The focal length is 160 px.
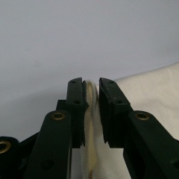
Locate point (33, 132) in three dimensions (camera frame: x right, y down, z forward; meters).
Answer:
(-0.045, 0.034, 0.127)

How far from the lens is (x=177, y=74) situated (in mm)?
220

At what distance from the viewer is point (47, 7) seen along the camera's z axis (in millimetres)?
198

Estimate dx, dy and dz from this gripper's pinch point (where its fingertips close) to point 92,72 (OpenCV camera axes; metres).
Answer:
(0.001, -0.021, 0.063)

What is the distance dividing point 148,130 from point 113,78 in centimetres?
11.7

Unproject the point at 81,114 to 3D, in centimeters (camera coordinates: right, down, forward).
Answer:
(-0.4, 1.2, 7.9)

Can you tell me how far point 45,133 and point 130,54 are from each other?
173 millimetres

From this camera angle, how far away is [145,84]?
192 millimetres

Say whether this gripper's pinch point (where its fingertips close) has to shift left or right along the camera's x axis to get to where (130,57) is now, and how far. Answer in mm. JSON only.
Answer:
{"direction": "right", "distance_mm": 49}

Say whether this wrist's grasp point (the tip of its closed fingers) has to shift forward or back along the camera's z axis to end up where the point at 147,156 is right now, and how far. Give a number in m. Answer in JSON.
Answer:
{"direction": "back", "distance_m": 0.056}

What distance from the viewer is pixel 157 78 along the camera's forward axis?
0.203 metres

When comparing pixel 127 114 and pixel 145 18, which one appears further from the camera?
pixel 145 18

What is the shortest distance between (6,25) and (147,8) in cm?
22.1

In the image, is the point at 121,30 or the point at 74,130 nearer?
the point at 74,130

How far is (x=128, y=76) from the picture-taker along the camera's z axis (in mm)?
189

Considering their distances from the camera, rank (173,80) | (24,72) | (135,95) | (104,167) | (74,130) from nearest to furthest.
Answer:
(74,130) < (104,167) < (24,72) < (135,95) < (173,80)

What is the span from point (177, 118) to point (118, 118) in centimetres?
13.4

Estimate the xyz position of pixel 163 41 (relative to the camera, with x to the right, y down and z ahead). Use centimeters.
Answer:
(10.8, -7.1, 24.4)

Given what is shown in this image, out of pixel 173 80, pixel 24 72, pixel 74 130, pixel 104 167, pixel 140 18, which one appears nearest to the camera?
pixel 74 130

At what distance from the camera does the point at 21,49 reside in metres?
0.158

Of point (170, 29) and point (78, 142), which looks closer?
point (78, 142)

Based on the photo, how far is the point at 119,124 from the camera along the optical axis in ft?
0.263

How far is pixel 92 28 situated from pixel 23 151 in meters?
0.180

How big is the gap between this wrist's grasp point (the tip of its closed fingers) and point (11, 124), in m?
0.070

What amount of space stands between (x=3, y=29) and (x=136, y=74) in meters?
0.155

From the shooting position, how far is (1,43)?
154 millimetres

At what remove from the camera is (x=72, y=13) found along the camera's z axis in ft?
0.681
